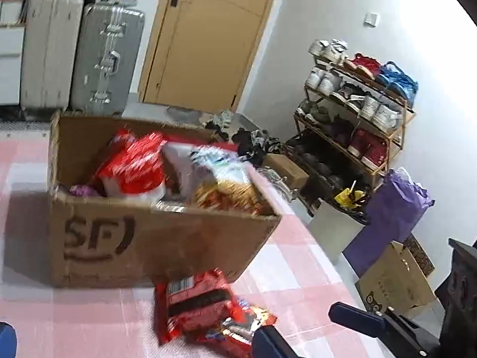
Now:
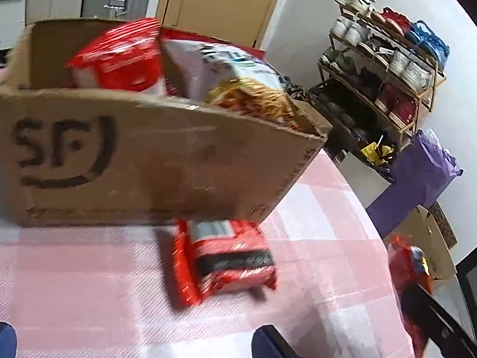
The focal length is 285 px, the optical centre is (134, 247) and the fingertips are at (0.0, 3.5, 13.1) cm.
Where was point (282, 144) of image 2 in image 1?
[246, 227]
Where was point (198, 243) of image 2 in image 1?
[188, 298]
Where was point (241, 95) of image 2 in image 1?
[218, 194]
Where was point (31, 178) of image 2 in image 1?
[71, 254]
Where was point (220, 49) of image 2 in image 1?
[204, 153]
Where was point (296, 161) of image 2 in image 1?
[259, 236]
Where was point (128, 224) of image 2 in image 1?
[137, 286]
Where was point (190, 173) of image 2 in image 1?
[183, 251]
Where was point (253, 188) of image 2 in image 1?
[228, 259]
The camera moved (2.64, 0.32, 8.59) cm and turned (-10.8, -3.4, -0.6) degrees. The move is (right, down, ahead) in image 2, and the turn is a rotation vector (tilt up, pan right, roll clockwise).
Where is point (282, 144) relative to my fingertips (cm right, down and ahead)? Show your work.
Same point in image 1: (246, 227)
Lens distortion: too large to triangulate
Depth ≈ 17.4 cm
Right of the camera ≈ 10.5 cm
Down from the camera ≈ -7.4 cm
From the fingertips = (right, down, depth) − fingertips = (10.5, -7.4, 17.4) − (0.0, 3.5, 13.1) = (10.5, -10.9, 4.3) cm
Would closing now pinch that exact spot? no
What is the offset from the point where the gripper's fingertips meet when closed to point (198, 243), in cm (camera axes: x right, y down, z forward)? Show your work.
Same point in image 1: (188, 298)
Lens distortion: small
Corrected for the turn = (188, 298) rotated by (10.8, 3.4, 0.6) degrees = (205, 245)
Disparity in x = 205 − 198 = 7 px, too small to triangulate
Depth ≈ 21.4 cm
Right of the camera = (x − centre x) × depth ÷ focal length = (198 − 134) × 21.4 ÷ 285 = 4.8 cm
Down from the camera = (y − centre y) × depth ÷ focal length = (243 − 247) × 21.4 ÷ 285 = -0.3 cm
From the fingertips = (right, down, depth) − fingertips = (4.8, -0.3, 21.4) − (0.0, 3.5, 13.1) = (4.8, -3.8, 8.3) cm
Would closing now pinch that exact spot? no
